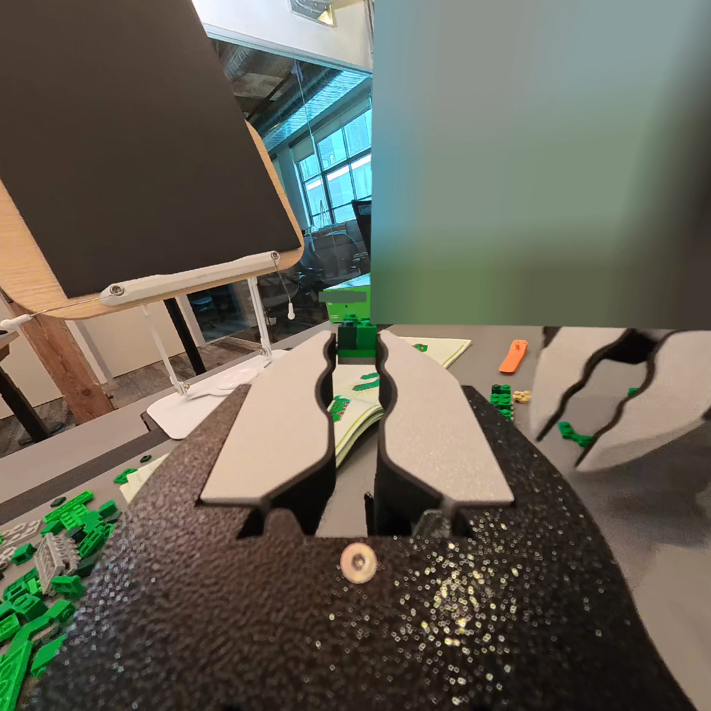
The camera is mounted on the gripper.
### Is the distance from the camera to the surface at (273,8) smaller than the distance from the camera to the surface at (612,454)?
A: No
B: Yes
A

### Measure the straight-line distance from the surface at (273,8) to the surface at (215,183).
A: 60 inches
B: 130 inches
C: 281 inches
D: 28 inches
B

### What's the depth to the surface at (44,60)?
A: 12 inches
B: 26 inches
A

